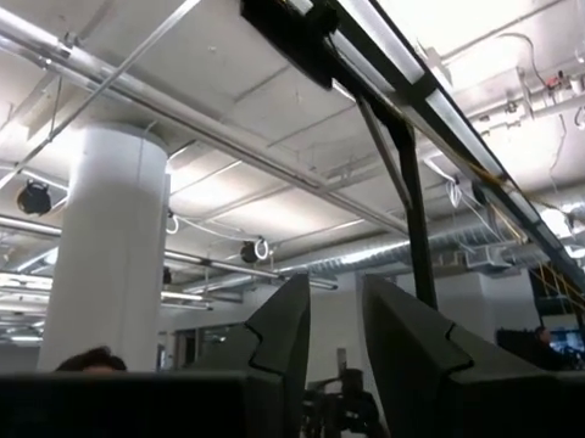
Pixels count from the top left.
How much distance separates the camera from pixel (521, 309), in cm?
504.2 cm from the camera.

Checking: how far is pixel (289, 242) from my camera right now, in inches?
Around 209.1 in.

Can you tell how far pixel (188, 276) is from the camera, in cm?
That's 553.5 cm.

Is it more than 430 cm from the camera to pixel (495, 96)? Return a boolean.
false

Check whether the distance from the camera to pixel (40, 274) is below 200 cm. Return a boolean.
false

